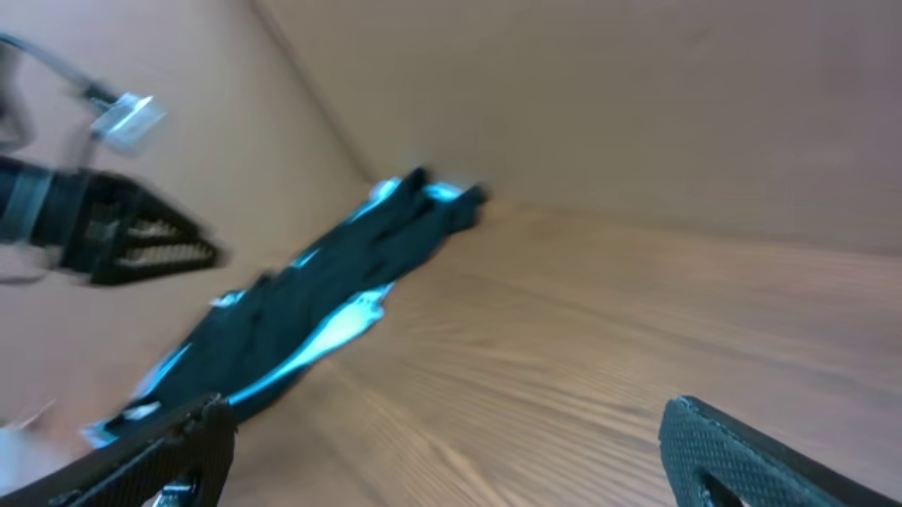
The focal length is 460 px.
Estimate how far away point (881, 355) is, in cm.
35.4
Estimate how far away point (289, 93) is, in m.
0.964
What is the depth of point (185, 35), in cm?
82.2
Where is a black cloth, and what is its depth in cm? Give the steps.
Position in the image: (248, 333)
Opposite edges: (110, 433), (437, 200)
Apparent size = sqrt((437 - 110)^2 + (433 - 200)^2) = 402 px
Actual size ≈ 59.7 cm
Distance = focal length * actual size / apparent size = 460 * 59.7 / 402 = 68.3 cm
